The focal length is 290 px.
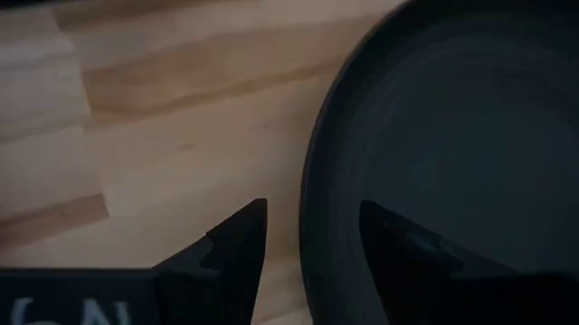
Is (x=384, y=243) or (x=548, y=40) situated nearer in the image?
(x=384, y=243)

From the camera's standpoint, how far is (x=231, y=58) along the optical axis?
153 millimetres

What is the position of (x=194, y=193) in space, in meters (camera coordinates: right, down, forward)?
(-0.048, 0.014, 0.145)

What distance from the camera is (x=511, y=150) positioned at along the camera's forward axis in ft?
0.553

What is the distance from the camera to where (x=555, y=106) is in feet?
0.571

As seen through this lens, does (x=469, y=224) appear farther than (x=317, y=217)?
Yes

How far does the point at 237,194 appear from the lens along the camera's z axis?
0.148 meters

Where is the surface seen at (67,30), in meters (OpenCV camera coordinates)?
(-0.109, -0.066, 0.141)

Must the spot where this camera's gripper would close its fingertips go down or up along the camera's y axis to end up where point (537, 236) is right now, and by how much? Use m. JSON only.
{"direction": "down", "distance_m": 0.022}

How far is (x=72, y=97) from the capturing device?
139mm

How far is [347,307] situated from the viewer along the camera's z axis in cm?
14.1

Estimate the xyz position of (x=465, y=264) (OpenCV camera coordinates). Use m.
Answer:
(0.037, 0.021, 0.062)

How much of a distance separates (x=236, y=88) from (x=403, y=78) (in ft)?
0.290

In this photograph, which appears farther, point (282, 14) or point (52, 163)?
point (282, 14)

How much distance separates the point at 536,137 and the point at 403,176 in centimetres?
9.1

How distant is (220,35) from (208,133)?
5.2cm

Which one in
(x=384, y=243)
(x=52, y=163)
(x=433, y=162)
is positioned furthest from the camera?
(x=433, y=162)

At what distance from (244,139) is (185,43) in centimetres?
5.8

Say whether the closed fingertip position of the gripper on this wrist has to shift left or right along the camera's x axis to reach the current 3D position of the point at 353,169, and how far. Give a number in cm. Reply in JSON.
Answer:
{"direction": "right", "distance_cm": 2.1}

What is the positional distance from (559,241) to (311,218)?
6.03 inches

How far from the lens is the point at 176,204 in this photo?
0.143 metres

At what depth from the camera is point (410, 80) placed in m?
0.157

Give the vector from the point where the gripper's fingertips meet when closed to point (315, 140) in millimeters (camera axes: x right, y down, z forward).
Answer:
(1, -31, 27)

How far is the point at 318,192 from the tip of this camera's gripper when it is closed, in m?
0.031

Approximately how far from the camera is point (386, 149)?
0.154 metres

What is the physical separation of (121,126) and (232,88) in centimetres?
5.7

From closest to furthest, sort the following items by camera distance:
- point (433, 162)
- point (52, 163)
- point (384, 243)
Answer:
point (384, 243) → point (52, 163) → point (433, 162)
